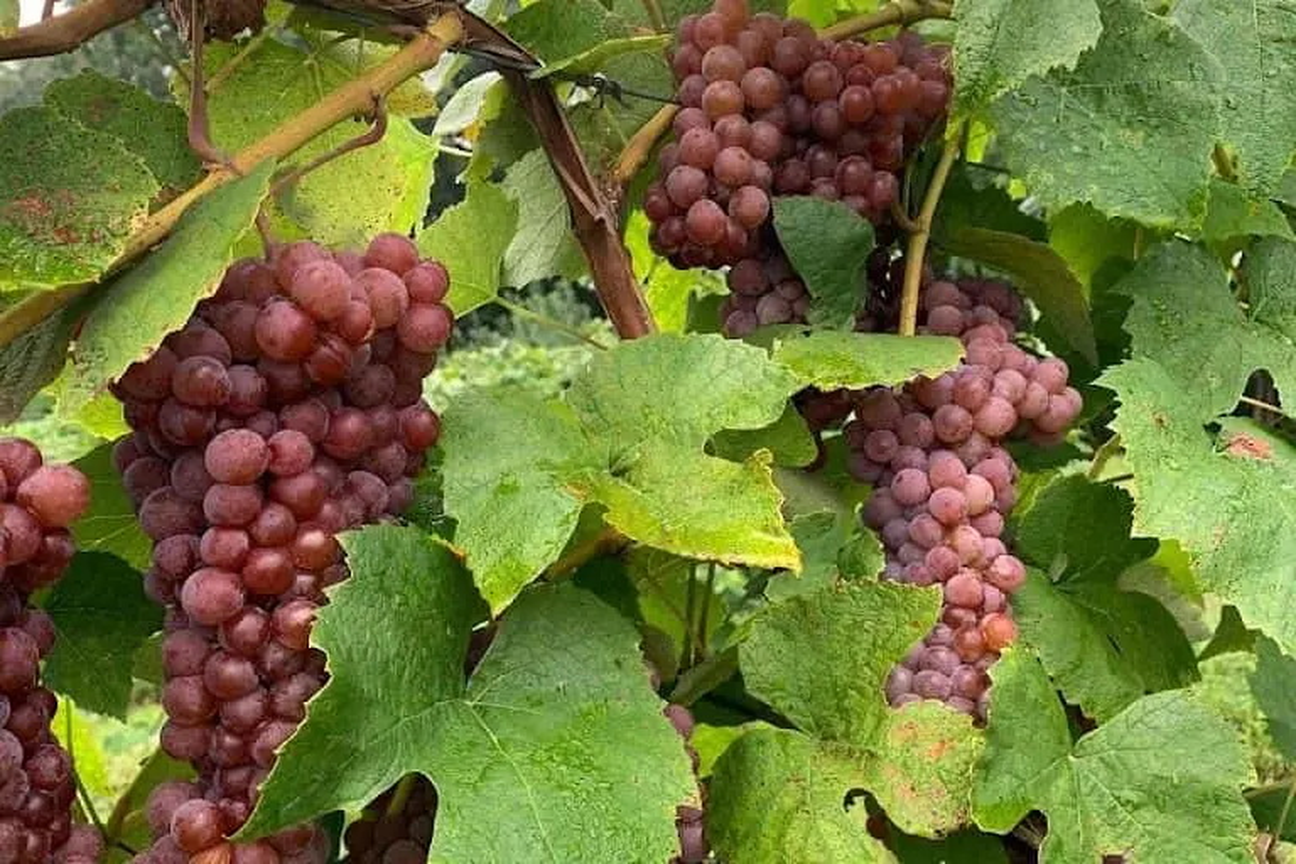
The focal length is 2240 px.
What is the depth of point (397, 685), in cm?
79.9
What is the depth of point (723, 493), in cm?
82.0
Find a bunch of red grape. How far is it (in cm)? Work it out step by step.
Position in the image: (957, 483)
Opposite edges: (937, 699), (974, 280)
Size in the image = √((974 − 937)² + (699 − 280)²) = 421 px
Physical size ≈ 17.4 cm
Depth = focal length × physical size / size in the image = 2240 × 17.4 / 421 = 92.6 cm
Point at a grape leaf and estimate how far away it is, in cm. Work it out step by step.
Position in the image: (618, 461)
Opposite edges: (446, 495), (780, 414)
Size in the image = √((780 − 446)² + (495 − 414)²) = 344 px
Physical size ≈ 13.0 cm
Depth = focal length × physical size / size in the image = 2240 × 13.0 / 344 = 84.7 cm
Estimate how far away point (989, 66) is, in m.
0.879
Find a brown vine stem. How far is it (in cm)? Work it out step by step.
Position in the image: (923, 237)
Opposite edges: (900, 333), (950, 130)
Size in the image = √((950 − 900)² + (333 − 130)²) = 209 px
Physical size ≈ 9.1 cm
Depth = focal length × physical size / size in the image = 2240 × 9.1 / 209 = 97.5 cm
